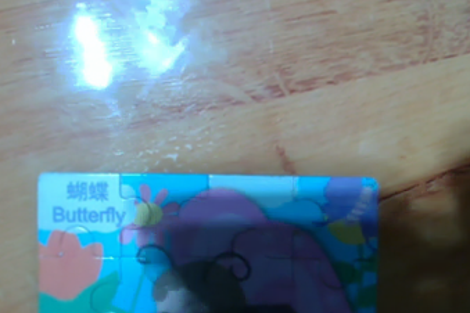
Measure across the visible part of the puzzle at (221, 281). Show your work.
Actual span ≈ 12.1 cm
Opposite edges: (39, 281), (376, 281)
Apparent span = 376 - 39 = 337 px
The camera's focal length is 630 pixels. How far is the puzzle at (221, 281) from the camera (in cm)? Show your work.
Depth = focal length · actual span / apparent span = 630 · 12.1 / 337 = 22.6 cm
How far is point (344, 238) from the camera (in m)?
0.226
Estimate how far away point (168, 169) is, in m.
0.225
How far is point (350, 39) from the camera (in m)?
0.223
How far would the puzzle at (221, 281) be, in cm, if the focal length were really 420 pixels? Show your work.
Depth = focal length · actual span / apparent span = 420 · 12.1 / 337 = 15.1 cm
